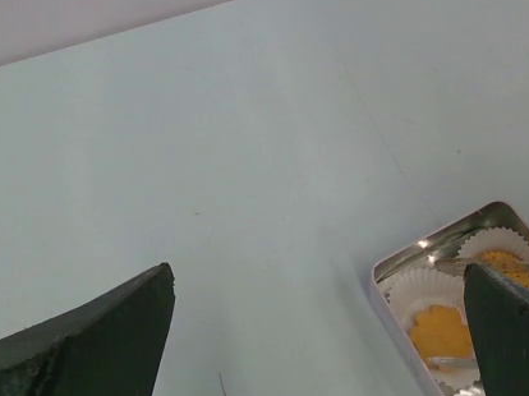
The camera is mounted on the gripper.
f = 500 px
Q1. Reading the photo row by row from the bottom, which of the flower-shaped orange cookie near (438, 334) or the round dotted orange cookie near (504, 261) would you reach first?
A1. the flower-shaped orange cookie

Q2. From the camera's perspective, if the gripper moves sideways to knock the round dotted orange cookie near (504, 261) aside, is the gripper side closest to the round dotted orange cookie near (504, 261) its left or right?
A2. right

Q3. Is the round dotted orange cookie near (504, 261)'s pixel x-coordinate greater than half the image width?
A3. yes

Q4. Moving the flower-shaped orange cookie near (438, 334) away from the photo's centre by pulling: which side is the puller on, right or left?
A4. right

